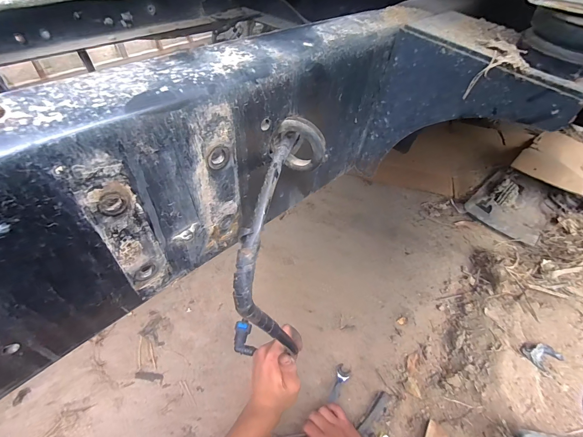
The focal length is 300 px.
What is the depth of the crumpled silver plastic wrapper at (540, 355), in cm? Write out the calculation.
Endpoints: (520, 347), (563, 359)
Physical size ≈ 10.1 cm
Apparent size = √((563 − 520)² + (359 − 347)²) = 45 px
Depth = focal length × physical size / apparent size = 300 × 10.1 / 45 = 67.3 cm
